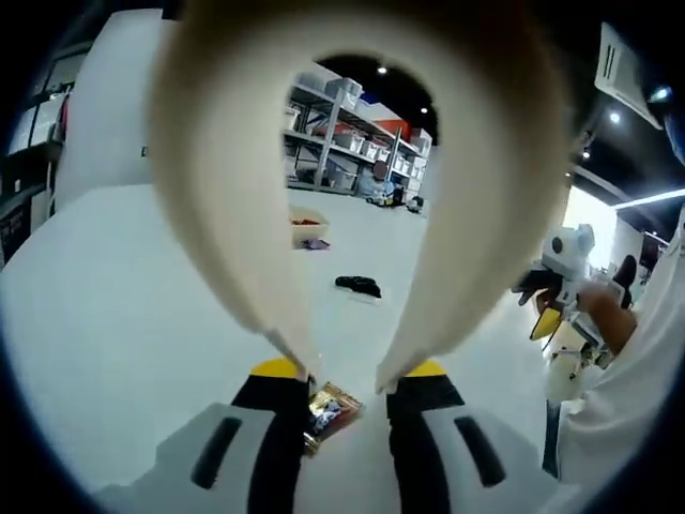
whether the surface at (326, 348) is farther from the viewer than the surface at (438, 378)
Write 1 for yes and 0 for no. 1
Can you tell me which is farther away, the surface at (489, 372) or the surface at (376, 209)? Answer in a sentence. The surface at (376, 209) is deeper.
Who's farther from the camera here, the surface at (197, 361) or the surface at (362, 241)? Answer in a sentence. The surface at (362, 241) is further away.
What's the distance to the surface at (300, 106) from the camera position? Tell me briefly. About 256.2 centimetres.
